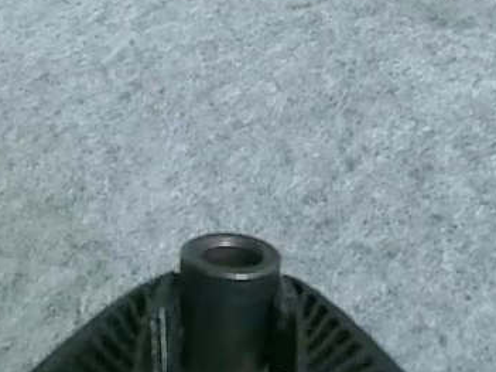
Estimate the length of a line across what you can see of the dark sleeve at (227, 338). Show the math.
True size ≈ 2.2 cm
Endpoints: (168, 330), (273, 345)
Size in the image = √((273 − 168)² + (345 − 330)²) = 106 px
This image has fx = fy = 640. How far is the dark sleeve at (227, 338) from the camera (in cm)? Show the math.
Depth = focal length × true size ÷ size in the image = 640 × 2.2 ÷ 106 = 13.3 cm
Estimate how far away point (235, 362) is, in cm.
12.6
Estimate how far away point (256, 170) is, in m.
0.243
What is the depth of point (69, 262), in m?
0.234
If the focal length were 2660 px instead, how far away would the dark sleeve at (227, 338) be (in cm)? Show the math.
Depth = focal length × true size ÷ size in the image = 2660 × 2.2 ÷ 106 = 55.2 cm
